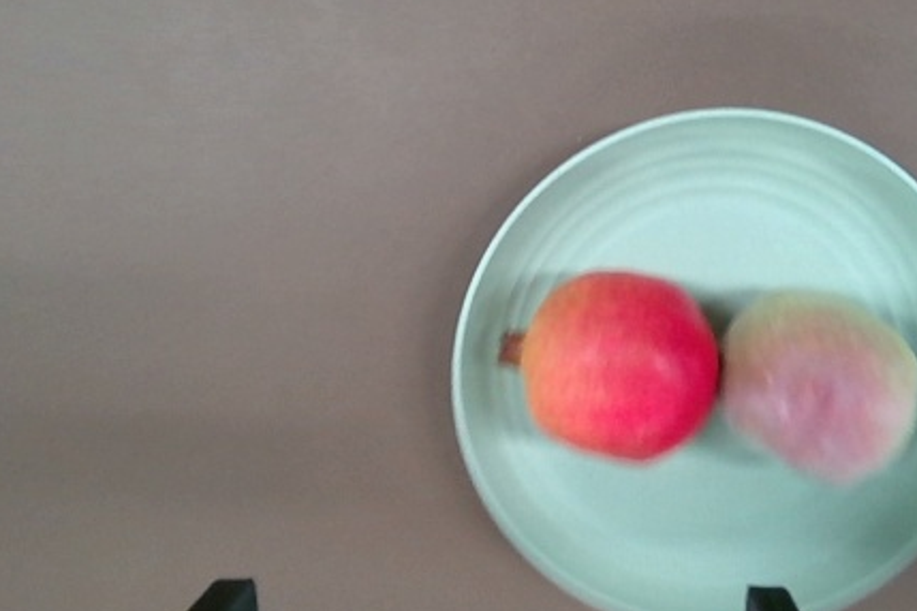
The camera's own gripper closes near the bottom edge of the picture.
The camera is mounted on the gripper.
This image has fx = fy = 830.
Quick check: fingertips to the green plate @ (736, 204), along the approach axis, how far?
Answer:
about 202 mm
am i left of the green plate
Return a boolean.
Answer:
true
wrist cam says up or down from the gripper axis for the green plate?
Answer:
up
